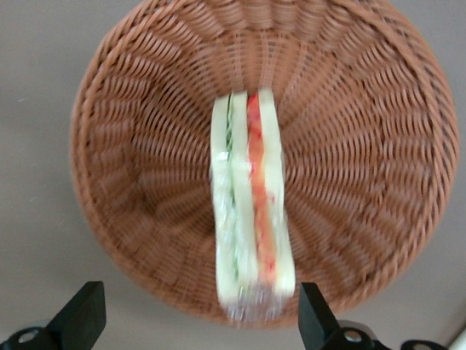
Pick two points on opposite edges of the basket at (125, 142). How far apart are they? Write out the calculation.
True size ≈ 28.5 cm
Edges: (71, 149), (457, 149)
Size in pixels = 457 − 71 = 386 px
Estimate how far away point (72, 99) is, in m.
0.291
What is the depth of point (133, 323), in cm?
38.1
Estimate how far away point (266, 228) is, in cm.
21.2
